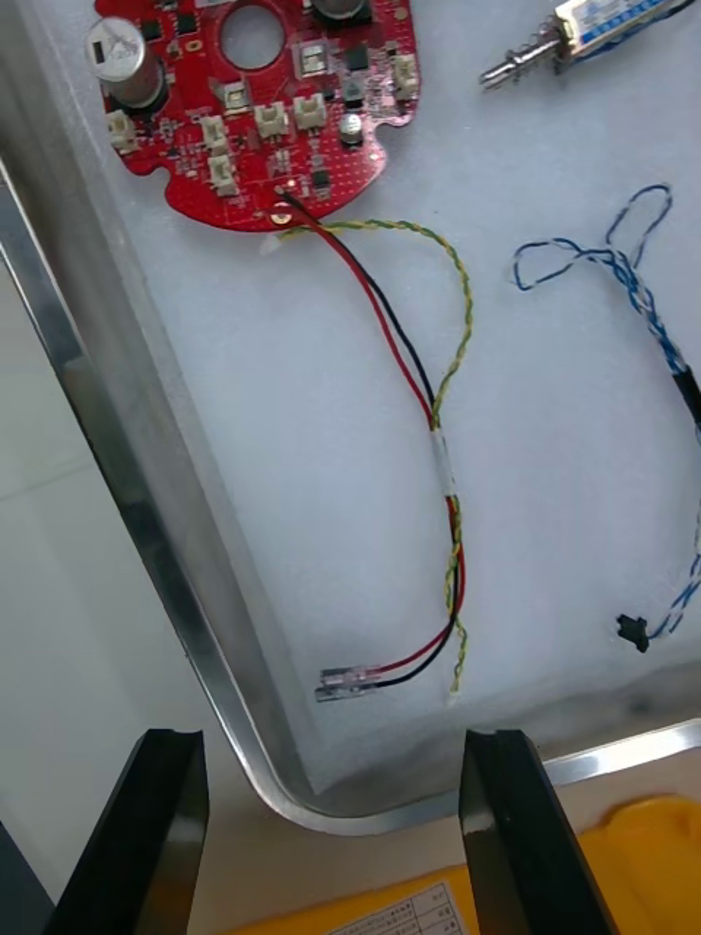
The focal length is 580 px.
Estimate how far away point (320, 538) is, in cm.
20.9
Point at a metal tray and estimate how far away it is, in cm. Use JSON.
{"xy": [79, 281], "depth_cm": 17.2}
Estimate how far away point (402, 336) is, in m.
0.19
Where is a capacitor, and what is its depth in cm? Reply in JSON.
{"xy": [116, 53], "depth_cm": 14.9}
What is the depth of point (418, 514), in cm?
20.6
